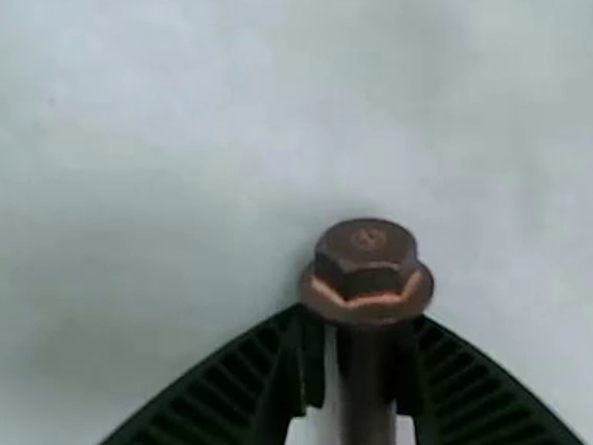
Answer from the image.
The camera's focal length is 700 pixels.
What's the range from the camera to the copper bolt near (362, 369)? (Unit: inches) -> About 4.7 in.
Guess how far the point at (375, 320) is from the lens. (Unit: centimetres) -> About 11.3 cm.
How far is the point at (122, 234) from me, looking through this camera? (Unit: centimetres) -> About 12.9 cm.
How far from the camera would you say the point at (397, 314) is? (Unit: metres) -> About 0.113 m.
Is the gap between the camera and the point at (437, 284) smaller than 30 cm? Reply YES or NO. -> YES.
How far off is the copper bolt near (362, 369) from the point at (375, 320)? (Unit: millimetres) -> About 12 mm.
